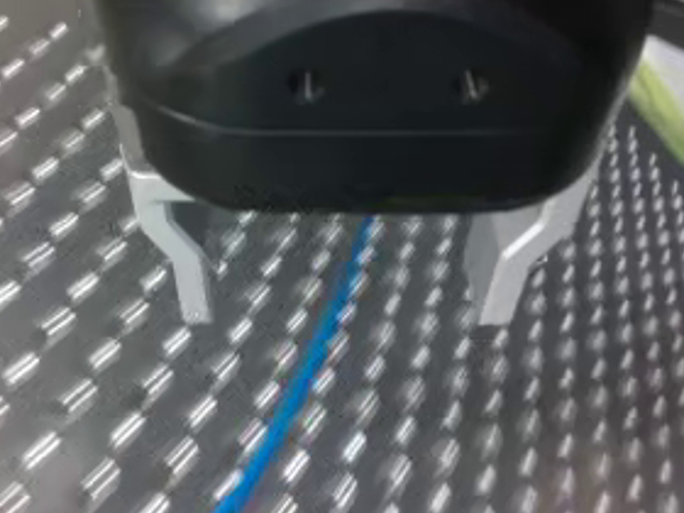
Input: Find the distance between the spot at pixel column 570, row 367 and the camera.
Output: Its depth is about 275 millimetres.
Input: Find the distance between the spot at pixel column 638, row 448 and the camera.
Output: Its depth is about 266 millimetres.
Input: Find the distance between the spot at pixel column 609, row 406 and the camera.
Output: Its depth is about 272 millimetres.
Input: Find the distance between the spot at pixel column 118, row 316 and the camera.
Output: Its depth is about 190 millimetres.
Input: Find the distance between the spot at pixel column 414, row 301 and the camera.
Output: Its depth is about 254 millimetres.
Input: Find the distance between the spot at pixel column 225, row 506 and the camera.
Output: Its depth is about 174 millimetres.
